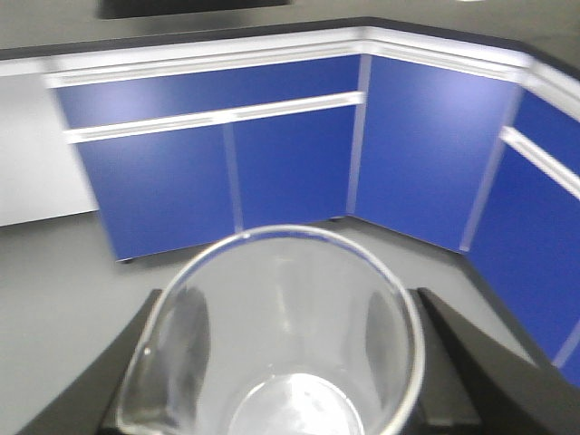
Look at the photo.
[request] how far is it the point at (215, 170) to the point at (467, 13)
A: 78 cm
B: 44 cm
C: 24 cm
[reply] A: 78 cm
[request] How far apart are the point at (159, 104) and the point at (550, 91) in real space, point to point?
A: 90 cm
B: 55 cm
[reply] A: 90 cm
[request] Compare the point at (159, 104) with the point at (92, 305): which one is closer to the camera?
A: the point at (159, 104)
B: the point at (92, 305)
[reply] A: the point at (159, 104)
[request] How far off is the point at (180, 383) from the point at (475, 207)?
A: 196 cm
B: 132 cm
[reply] B: 132 cm
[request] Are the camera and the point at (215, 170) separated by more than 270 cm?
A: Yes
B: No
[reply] B: No
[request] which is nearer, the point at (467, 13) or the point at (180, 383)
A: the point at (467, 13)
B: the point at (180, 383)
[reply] B: the point at (180, 383)
